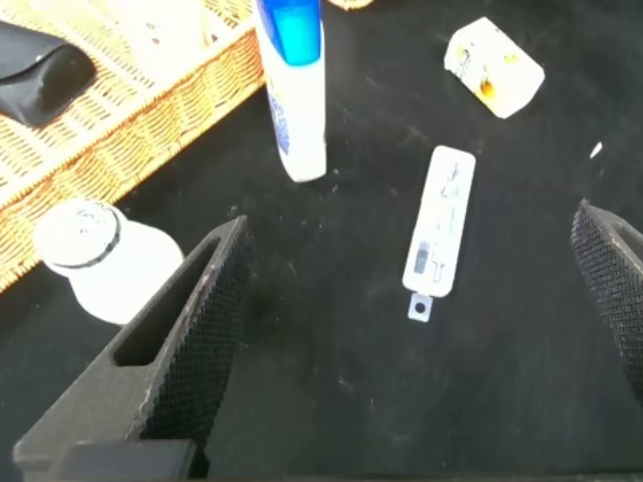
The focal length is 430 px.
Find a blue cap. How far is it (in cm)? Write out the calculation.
Location: (288, 39)
Edges: (267, 33), (320, 33)
Size in pixels = 320 - 267 = 53 px
Actual size ≈ 2.7 cm
Depth = focal length * actual size / size in pixels = 430 * 2.7 / 53 = 21.9 cm
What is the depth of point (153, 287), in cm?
20.4
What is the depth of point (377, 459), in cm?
26.9
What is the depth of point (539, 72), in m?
0.367
